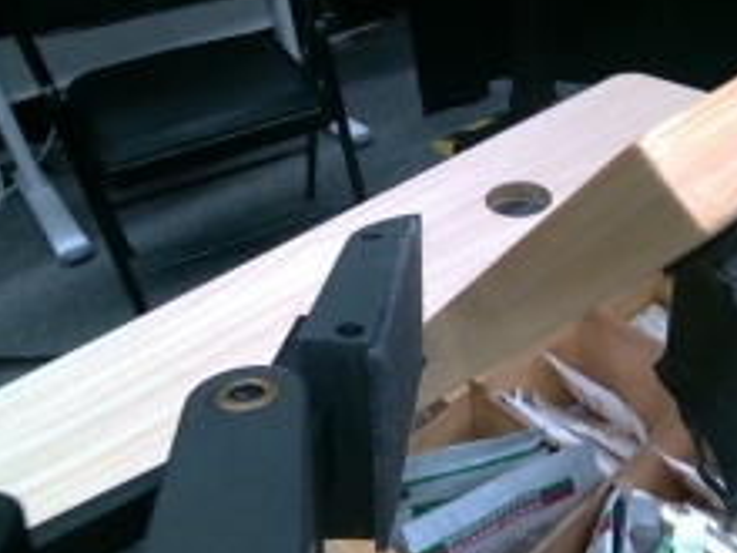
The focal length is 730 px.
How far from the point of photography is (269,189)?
6.113 feet

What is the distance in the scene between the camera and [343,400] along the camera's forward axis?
76 millimetres

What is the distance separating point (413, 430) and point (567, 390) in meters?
0.090

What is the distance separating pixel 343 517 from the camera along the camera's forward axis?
0.081 meters

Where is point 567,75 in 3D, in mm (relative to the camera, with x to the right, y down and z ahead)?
(456, -460, 1595)

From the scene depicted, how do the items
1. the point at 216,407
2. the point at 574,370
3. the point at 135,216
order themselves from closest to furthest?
1. the point at 216,407
2. the point at 574,370
3. the point at 135,216

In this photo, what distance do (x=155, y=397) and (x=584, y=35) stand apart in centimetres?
135.4

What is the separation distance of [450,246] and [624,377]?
205 millimetres

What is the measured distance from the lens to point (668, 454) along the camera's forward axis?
261 millimetres

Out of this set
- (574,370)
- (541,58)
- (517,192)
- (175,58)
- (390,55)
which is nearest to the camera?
(574,370)

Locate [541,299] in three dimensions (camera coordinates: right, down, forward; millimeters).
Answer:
(24, 3, 97)

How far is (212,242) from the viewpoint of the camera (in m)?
1.708

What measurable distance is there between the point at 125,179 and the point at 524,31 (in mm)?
909

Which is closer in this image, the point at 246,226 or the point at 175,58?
the point at 175,58

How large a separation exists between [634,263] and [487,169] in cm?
50.3

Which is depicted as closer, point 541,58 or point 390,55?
point 541,58

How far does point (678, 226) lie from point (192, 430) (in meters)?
0.050

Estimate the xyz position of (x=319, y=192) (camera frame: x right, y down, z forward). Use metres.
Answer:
(-0.109, -0.206, 1.808)

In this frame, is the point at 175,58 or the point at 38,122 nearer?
the point at 175,58

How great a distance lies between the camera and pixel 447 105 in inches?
67.96

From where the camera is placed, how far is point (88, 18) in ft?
3.590

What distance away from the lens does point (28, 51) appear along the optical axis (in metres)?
1.092

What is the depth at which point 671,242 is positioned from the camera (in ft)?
0.241
